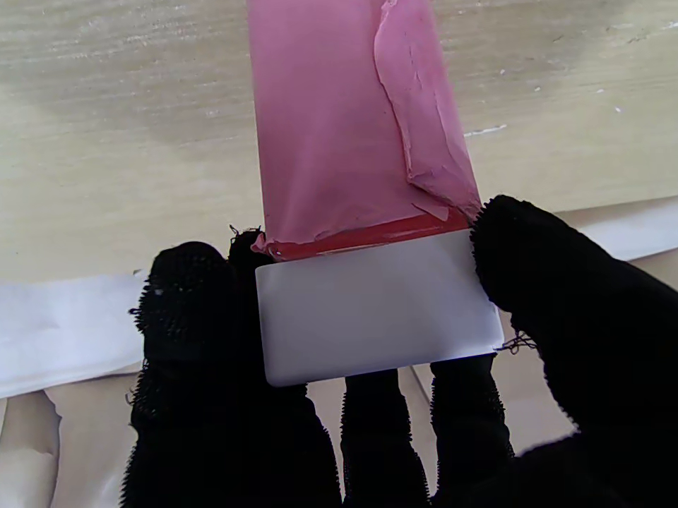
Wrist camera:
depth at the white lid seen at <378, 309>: 4 inches
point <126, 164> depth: 10 inches
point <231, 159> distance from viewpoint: 11 inches
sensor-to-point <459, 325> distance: 3 inches
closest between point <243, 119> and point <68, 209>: Point <243, 119>
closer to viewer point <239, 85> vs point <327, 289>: Point <327, 289>
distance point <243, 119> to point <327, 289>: 6 inches
